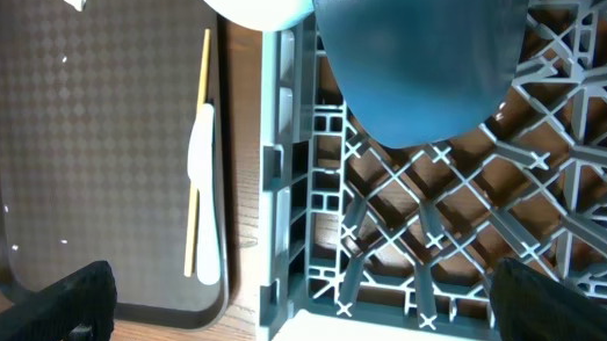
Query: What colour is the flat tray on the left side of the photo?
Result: The flat tray is dark grey.
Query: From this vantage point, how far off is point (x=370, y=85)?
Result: 5.4 inches
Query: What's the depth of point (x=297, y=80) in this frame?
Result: 10.9 inches
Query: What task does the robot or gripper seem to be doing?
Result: Moving tableware between a tray and a crate
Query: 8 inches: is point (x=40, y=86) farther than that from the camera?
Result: Yes
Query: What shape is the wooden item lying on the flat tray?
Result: It is a long, thin, straight stick.
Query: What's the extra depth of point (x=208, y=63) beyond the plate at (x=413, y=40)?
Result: 8.5 inches
